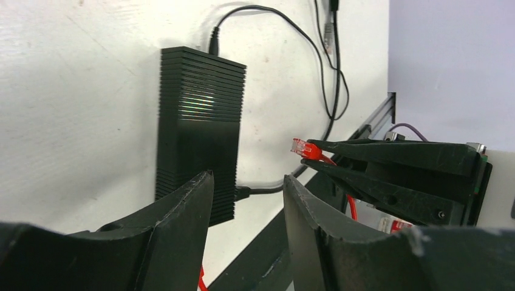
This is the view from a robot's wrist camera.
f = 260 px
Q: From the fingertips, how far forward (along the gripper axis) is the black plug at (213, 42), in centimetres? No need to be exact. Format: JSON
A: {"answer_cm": 12}
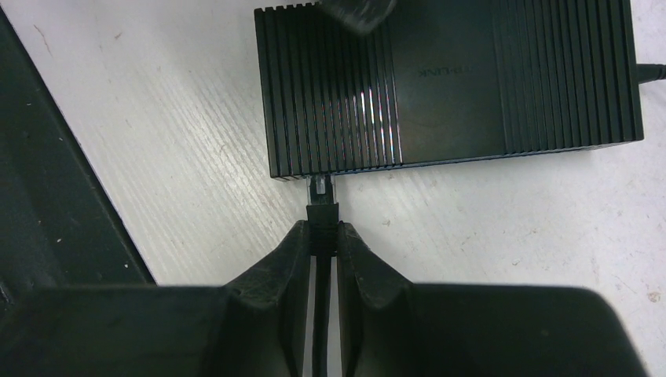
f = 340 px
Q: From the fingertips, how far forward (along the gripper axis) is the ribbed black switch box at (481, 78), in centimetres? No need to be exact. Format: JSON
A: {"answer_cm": 3}
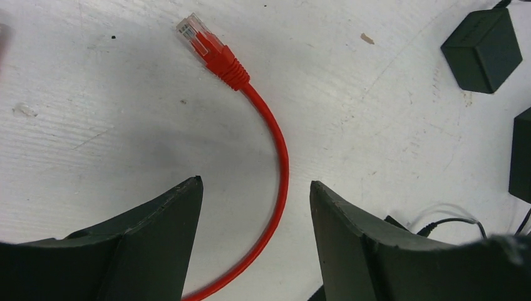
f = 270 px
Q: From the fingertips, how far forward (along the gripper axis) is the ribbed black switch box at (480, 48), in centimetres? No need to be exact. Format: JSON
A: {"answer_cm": 9}
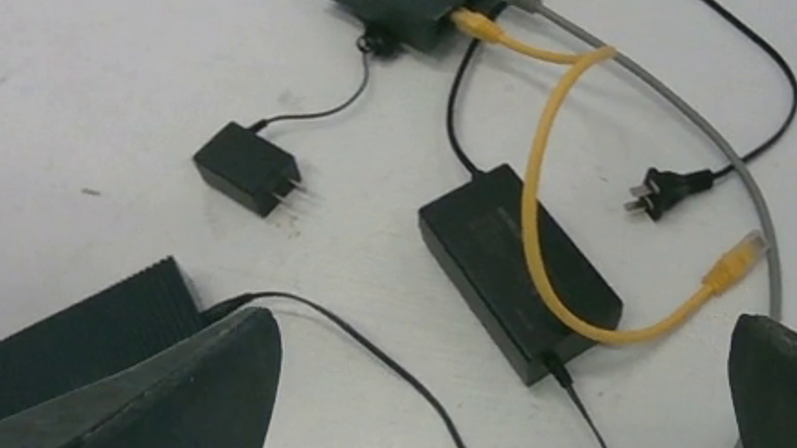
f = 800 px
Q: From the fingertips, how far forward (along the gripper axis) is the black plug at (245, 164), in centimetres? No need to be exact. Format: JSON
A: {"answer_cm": 24}
